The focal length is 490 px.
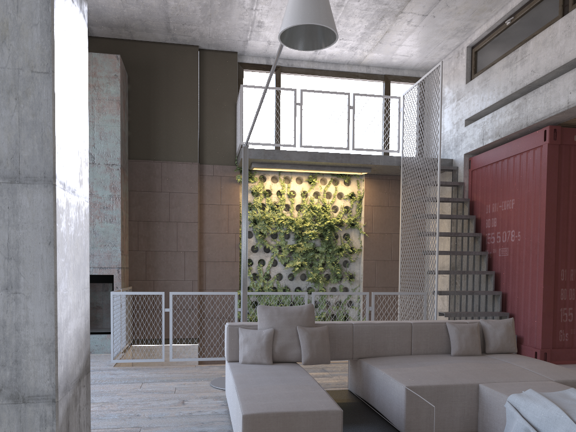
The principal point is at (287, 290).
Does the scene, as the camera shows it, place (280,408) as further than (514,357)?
No

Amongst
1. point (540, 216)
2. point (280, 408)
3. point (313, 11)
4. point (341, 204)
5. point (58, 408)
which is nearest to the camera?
point (58, 408)

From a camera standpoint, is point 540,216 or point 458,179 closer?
point 540,216

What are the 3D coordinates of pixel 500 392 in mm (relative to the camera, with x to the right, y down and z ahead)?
(1563, 753, 3622)

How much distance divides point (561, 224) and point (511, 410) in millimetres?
4030

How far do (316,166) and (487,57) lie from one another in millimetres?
3117

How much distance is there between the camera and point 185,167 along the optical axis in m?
8.45

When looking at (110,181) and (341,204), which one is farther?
(341,204)

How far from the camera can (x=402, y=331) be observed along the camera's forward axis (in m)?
4.98

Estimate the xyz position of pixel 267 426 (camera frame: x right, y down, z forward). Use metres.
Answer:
(-0.13, 0.86, 3.11)

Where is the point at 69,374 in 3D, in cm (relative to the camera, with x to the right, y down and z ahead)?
(-80, 31, 181)

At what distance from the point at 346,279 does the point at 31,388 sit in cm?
792

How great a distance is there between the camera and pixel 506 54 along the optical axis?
7.15 meters

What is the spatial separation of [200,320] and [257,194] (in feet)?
8.13

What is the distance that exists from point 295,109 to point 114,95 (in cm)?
280

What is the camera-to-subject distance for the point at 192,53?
8404 millimetres

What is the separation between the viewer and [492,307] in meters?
7.34

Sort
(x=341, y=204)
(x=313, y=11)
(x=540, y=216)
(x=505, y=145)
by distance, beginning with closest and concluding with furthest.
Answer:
(x=313, y=11) < (x=540, y=216) < (x=505, y=145) < (x=341, y=204)

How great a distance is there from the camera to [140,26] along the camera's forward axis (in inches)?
306

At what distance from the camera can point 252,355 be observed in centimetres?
452

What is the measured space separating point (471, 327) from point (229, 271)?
15.8 feet

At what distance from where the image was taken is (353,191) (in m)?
9.26

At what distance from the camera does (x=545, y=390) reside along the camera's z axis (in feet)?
11.9
